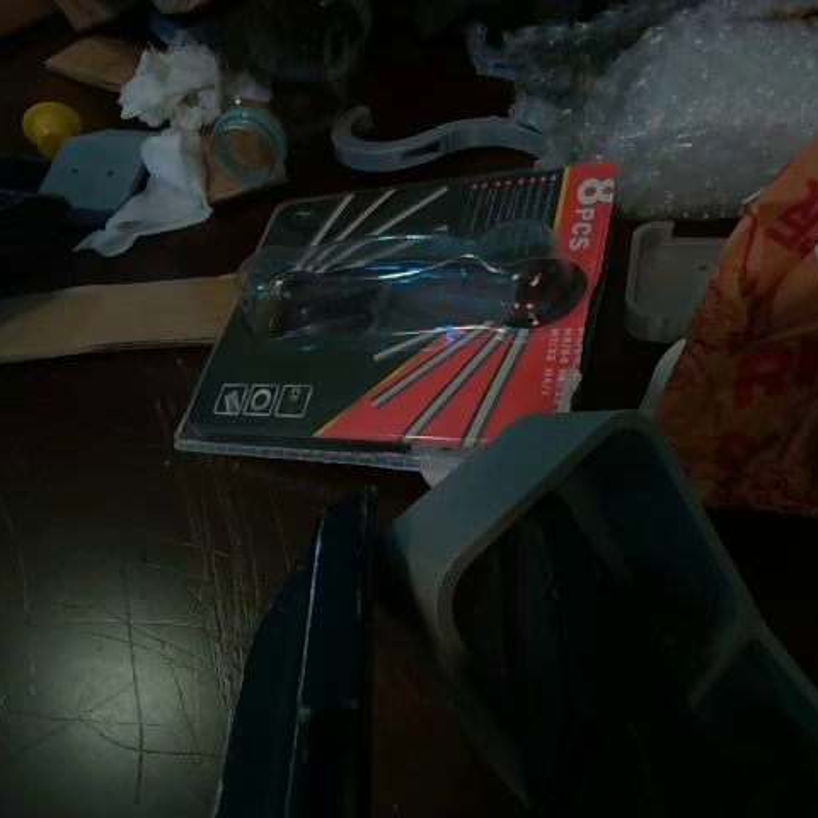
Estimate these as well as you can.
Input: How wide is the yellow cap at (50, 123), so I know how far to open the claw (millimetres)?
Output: 28
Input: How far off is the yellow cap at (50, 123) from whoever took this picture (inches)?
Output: 14
